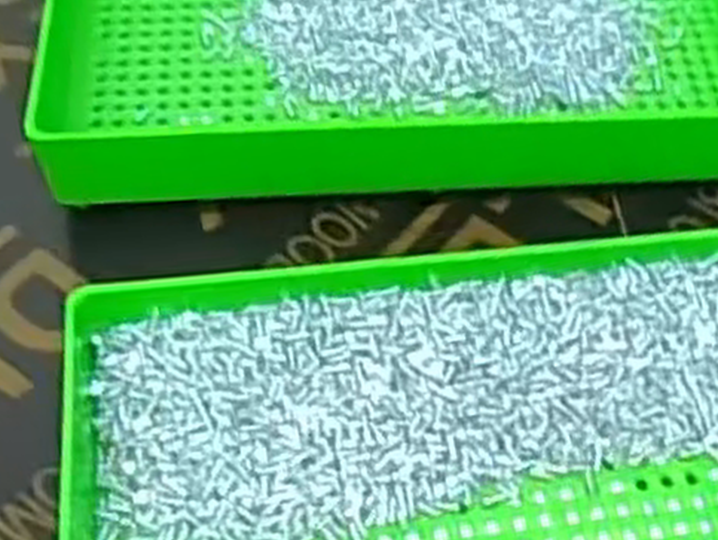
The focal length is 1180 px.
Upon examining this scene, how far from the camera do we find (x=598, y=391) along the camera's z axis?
319 millimetres

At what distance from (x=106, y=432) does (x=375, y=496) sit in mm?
72

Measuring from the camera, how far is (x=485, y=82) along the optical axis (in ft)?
1.311

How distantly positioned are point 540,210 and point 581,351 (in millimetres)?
79

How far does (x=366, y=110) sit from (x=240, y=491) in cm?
14.5

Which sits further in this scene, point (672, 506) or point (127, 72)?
point (127, 72)

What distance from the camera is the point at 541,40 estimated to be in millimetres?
402

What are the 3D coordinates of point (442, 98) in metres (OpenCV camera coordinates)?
(0.028, -0.057, 0.398)

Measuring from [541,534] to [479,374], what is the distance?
1.80 inches

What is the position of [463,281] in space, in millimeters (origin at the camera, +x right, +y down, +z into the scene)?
(29, 3, 329)

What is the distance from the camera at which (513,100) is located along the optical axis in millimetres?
398

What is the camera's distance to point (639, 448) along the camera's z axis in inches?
12.42

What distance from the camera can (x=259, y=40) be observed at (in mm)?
412

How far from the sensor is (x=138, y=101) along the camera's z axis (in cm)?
40.0

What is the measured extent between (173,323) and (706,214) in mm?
180

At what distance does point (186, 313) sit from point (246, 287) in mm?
17

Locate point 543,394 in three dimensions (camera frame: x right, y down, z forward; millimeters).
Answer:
(50, 34, 318)

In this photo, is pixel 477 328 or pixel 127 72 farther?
pixel 127 72

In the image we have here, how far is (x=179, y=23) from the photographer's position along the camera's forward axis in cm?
42.2

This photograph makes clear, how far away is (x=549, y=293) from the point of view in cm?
32.9

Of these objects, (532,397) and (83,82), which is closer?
(532,397)
